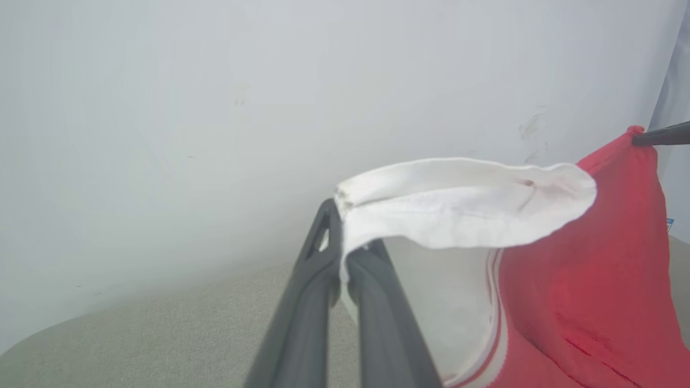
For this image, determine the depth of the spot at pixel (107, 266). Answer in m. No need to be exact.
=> 0.64 metres.
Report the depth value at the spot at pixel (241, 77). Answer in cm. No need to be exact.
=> 59 centimetres.
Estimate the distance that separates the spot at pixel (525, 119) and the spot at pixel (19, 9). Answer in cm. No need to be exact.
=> 102 centimetres.
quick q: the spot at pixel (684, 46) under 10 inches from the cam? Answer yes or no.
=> No.
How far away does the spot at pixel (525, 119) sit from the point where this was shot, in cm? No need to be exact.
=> 80 centimetres.
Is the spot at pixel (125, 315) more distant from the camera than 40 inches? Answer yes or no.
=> No.
